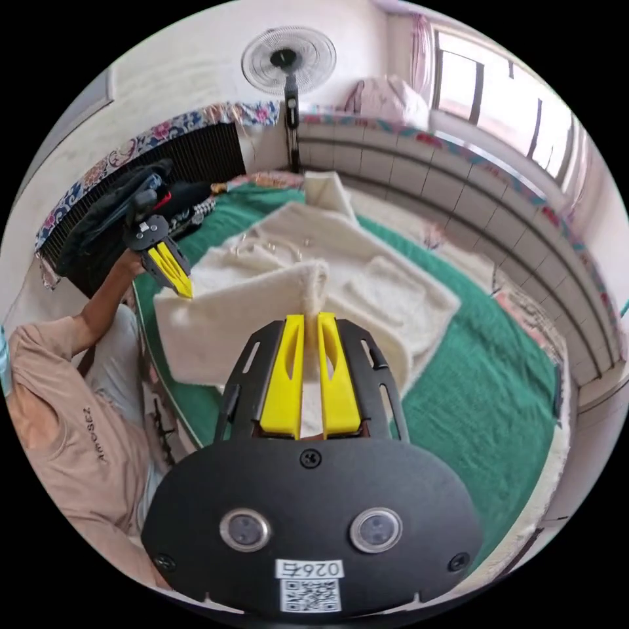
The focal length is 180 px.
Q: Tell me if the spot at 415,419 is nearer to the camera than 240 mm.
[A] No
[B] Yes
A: A
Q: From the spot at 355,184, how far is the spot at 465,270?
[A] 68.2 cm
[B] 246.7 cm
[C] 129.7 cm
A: C
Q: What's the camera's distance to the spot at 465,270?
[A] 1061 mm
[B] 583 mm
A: B
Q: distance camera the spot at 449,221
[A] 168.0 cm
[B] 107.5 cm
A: B
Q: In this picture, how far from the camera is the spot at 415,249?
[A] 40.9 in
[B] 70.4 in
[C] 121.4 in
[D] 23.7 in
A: D
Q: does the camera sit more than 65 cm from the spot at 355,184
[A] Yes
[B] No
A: A
